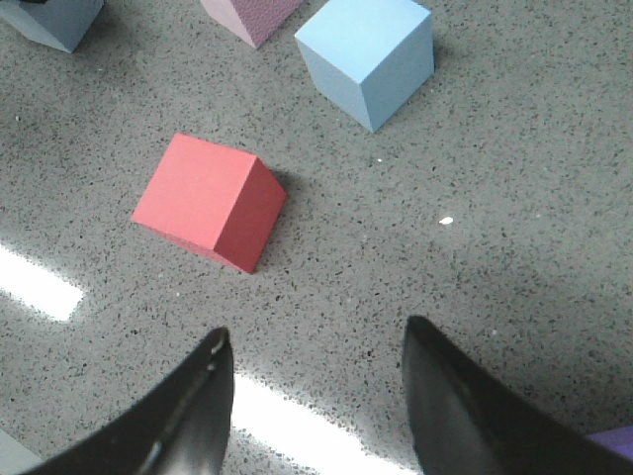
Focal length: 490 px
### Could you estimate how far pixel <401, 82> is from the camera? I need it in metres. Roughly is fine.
0.32 m, roughly.

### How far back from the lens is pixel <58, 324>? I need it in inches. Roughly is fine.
About 14 in.

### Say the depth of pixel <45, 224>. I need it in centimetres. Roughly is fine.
39 cm or so.

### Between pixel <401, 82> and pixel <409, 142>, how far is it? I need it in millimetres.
That's roughly 40 mm.

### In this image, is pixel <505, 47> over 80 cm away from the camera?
No

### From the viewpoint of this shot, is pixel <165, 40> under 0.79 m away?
Yes

